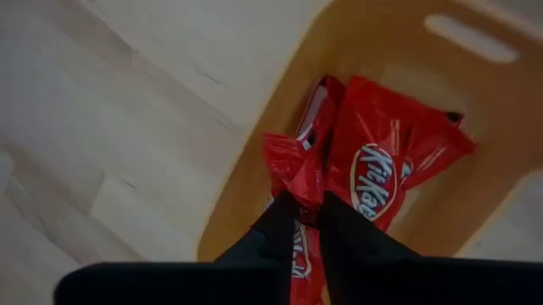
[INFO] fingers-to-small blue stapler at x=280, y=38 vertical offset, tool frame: not in view
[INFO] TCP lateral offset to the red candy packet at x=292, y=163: 4 mm left
